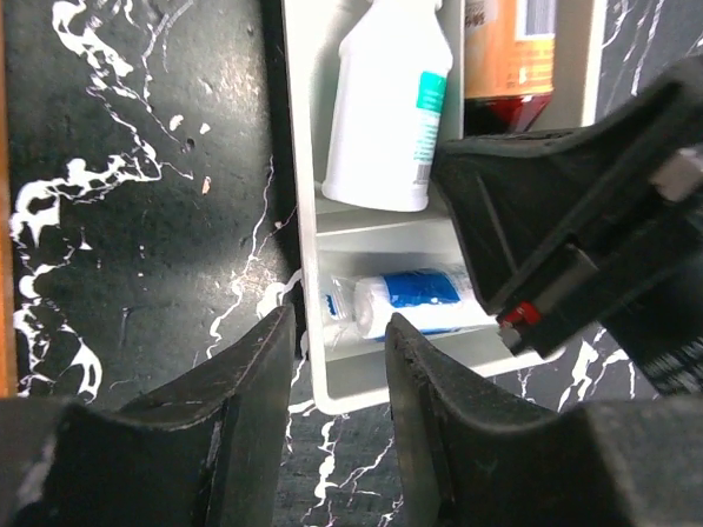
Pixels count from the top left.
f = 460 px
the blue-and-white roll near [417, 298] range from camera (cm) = 22.0
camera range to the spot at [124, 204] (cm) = 19.2
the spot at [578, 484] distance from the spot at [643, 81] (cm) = 29.7
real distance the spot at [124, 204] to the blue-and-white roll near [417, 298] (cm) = 13.6
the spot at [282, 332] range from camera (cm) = 12.1
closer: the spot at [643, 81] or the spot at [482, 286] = spot at [482, 286]
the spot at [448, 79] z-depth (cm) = 18.9
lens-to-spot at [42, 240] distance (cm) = 18.6
